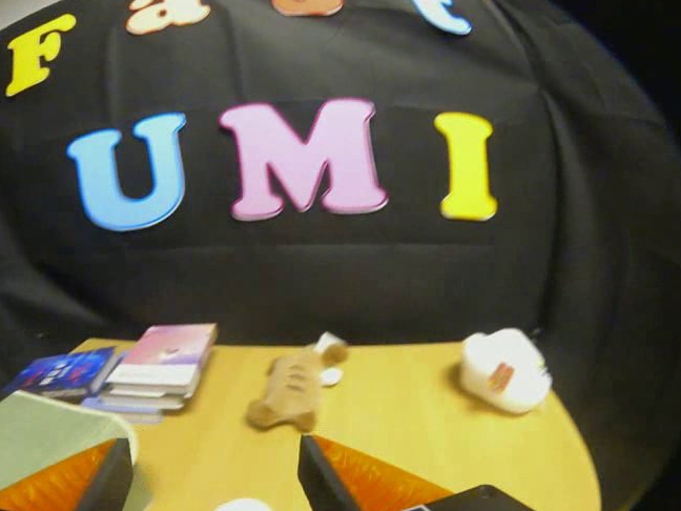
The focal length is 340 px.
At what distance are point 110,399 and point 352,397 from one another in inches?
17.30

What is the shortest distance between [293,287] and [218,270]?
0.189 meters

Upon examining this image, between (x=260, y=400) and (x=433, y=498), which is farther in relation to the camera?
(x=260, y=400)

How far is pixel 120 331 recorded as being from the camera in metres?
0.808

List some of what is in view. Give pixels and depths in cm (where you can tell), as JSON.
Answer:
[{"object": "green box lid", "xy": [9, 441]}, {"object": "table", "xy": [430, 435], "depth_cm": 47.0}]

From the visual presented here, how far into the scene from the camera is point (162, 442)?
42.4 centimetres

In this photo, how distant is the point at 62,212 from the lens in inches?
27.09

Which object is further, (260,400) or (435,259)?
(435,259)

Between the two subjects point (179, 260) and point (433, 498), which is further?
point (179, 260)

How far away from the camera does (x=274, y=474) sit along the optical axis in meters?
0.384

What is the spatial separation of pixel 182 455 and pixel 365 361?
1.413 ft

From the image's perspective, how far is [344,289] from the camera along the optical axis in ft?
2.756

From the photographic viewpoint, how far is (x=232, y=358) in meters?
0.727

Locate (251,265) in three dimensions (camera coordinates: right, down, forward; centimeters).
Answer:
(-20.9, 2.6, 79.7)

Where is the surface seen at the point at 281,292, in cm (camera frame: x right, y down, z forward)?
(-14.3, 10.3, 82.2)

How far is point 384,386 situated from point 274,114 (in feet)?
2.264

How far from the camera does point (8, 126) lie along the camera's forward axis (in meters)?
0.590

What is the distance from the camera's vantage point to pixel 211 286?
31.40 inches
